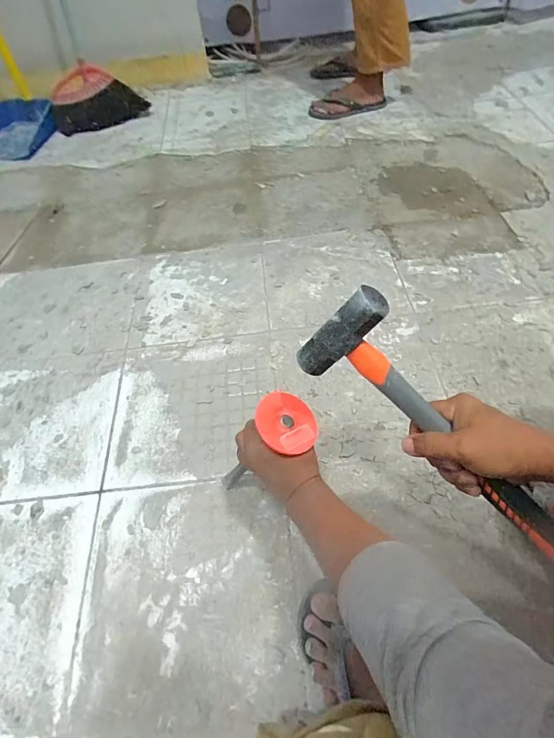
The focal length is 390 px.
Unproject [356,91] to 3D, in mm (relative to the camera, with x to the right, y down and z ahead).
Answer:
(271, -945, 1340)

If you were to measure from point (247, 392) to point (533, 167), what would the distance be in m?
1.059

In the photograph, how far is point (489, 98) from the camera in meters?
1.365

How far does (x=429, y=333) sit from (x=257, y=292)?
38.0 cm

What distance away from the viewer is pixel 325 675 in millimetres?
464

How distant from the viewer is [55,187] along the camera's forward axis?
1.203m

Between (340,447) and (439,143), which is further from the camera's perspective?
(439,143)

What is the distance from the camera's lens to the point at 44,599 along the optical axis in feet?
1.846

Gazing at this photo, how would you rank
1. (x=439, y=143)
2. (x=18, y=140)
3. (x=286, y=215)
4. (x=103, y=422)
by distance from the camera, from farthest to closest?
(x=18, y=140), (x=439, y=143), (x=286, y=215), (x=103, y=422)

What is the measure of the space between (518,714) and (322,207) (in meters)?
1.071

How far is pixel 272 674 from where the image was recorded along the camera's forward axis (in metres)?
0.489

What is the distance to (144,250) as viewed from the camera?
1.005 metres

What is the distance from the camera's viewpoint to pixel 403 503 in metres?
0.596

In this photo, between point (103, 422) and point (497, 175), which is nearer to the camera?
point (103, 422)

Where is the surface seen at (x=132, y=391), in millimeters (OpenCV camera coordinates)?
(-279, 43, 757)

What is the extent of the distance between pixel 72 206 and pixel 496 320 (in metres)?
1.147

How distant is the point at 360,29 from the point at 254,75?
0.543 metres

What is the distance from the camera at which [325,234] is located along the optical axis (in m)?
0.985

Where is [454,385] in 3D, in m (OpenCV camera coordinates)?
(0.323, 0.030, 0.716)

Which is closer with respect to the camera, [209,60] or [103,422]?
[103,422]

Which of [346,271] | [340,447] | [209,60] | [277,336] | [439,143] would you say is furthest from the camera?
[209,60]

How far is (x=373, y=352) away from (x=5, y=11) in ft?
5.217

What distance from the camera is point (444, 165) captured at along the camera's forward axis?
1148 millimetres
